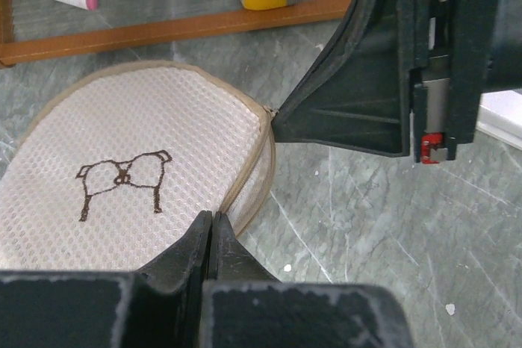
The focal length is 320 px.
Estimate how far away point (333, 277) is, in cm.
31.2
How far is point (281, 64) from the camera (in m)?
0.331
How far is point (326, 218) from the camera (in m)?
0.317
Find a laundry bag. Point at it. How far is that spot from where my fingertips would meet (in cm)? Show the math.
Where the fingertips would meet: pixel (215, 219), depth ≈ 14.9 cm
Laundry bag: pixel (146, 149), depth ≈ 18.1 cm
Ahead = object depth - fingertip depth = 18.1 - 14.9 = 3.2 cm
Right of the fingertips ≈ -4.0 cm
Down from the fingertips ≈ -3.5 cm
Total distance = √(ahead² + right² + down²) = √(3.2² + (-4.0)² + (-3.5)²) = 6.2 cm
